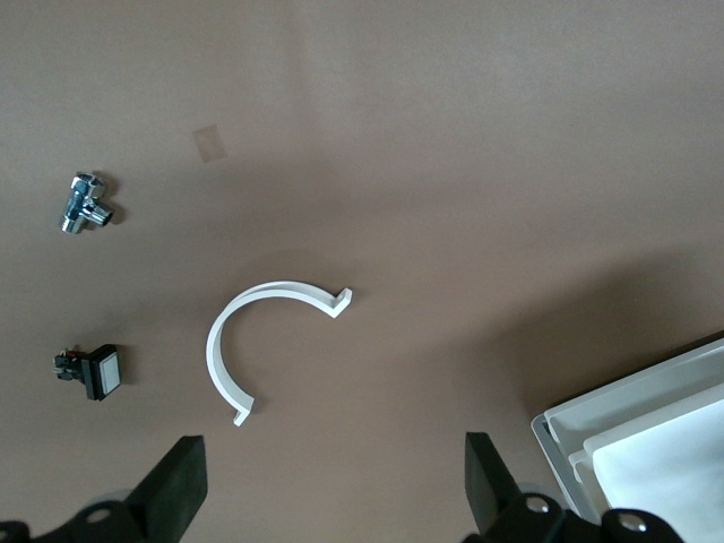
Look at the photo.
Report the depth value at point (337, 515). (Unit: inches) 21.8
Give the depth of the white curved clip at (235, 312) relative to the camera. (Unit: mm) 457
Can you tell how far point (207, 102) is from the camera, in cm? 38.5
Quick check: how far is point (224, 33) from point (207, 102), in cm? 5.8
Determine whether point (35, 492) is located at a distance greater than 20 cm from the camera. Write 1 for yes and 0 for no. 1
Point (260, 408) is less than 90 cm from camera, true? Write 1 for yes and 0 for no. 1
